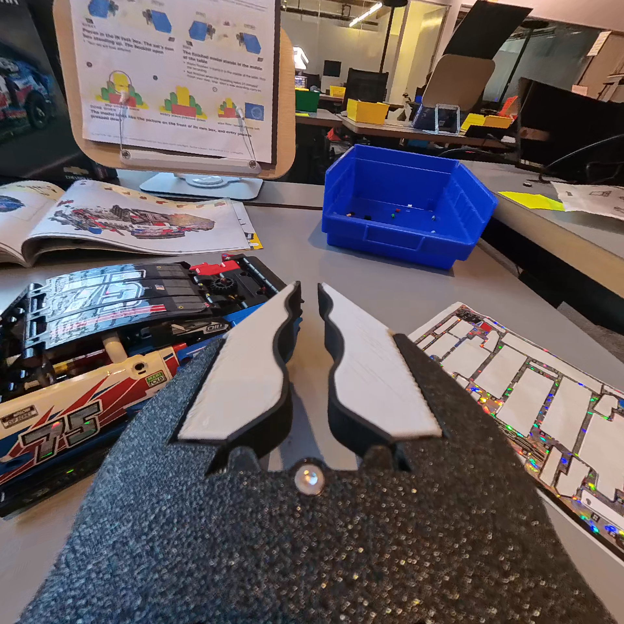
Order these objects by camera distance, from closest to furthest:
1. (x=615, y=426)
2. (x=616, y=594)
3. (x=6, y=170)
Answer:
(x=616, y=594) < (x=615, y=426) < (x=6, y=170)

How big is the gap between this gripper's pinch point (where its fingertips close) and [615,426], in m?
0.267

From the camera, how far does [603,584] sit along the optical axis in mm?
137

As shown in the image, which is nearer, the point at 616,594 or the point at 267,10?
the point at 616,594

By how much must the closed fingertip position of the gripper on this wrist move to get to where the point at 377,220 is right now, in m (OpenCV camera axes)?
(0.126, -0.162, 0.350)

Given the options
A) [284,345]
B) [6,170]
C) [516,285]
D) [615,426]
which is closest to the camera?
[284,345]

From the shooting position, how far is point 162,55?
0.400 meters

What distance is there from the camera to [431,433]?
0.065 meters

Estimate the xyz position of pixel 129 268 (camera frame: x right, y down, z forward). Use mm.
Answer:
(-135, -32, 193)

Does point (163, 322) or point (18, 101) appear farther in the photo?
point (18, 101)

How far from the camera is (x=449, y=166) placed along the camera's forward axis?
20.59 inches

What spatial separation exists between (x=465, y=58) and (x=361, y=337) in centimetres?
199.6

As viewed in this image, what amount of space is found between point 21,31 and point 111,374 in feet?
1.845

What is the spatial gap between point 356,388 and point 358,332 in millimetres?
27

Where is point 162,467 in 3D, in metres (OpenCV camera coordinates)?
(-0.032, 0.034, 0.057)

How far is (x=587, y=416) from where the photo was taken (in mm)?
211

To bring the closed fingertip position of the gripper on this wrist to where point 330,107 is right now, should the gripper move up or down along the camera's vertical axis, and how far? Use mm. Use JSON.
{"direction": "up", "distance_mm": 2709}

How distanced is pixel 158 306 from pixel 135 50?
48.0 cm

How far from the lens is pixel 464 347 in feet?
0.858

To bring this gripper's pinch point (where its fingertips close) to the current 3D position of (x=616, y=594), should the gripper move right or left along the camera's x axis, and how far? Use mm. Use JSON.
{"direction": "right", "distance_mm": 157}

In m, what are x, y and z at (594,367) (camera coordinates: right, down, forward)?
(0.280, 0.055, 0.259)

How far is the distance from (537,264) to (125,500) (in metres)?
0.509

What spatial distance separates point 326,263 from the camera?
1.197ft

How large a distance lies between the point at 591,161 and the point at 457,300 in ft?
1.962

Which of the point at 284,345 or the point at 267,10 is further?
the point at 267,10

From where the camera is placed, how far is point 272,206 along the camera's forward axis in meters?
0.514

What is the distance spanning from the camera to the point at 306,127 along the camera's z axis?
1.637m
